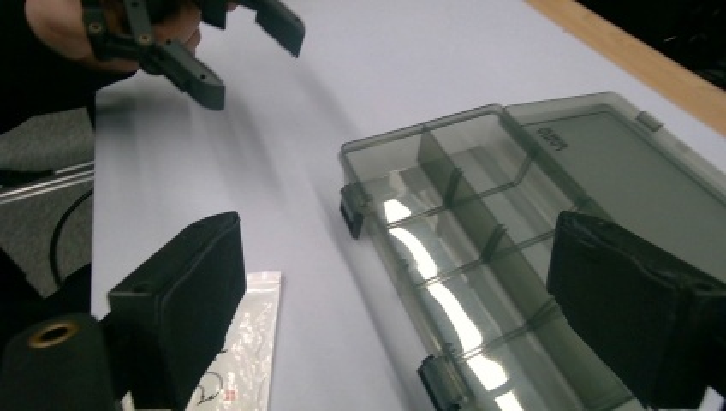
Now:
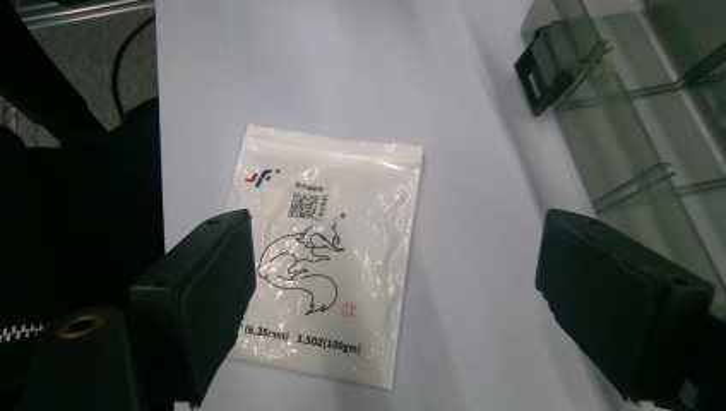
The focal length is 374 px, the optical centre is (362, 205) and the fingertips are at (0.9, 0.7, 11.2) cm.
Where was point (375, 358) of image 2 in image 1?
out of view
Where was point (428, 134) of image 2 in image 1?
[285, 262]
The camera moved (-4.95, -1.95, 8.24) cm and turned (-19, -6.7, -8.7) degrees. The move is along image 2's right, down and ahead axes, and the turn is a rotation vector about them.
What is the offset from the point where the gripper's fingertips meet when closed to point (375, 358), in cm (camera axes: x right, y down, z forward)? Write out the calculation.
Same point in image 1: out of view, so can't triangulate
Depth ≈ 13.7 cm
Right of the camera = (x - centre x) × depth / focal length = (375 - 362) × 13.7 / 374 = 0.5 cm
Down from the camera = (y - centre y) × depth / focal length = (358 - 205) × 13.7 / 374 = 5.6 cm
Offset = (right, down, depth) - fingertips = (0.5, 5.6, 13.7) - (0.9, 0.7, 11.2) = (-0.4, 4.9, 2.5) cm
Would the fingertips close on that exact spot? no
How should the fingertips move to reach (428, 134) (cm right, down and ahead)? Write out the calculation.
Same point in image 1: (285, 262)
Lens distortion: small
With the camera's turn undone = (285, 262) rotated by (19, 6.7, 8.7) degrees = (331, 128)
Disparity in x = 331 - 428 = -97 px
Pixels from centre = 331 - 362 = -31 px
Depth = (focal length × move right - pixels from centre × move ahead) / disparity = (374 × (-4.95) - (-31) × 8.24) / (-97) = (-1851.3 - (-255.44)) / (-97) = -1595.86 / (-97) = 16.5 cm
Right of the camera = (x - centre x) × depth / focal length = (428 - 362) × 16.5 / 374 = 2.9 cm
Down from the camera = (y - centre y) × depth / focal length = (134 - 205) × 16.5 / 374 = -3.1 cm
Offset = (right, down, depth) - fingertips = (2.9, -3.1, 16.5) - (0.9, 0.7, 11.2) = (2.0, -3.8, 5.3) cm
Would the fingertips close on that exact spot? no
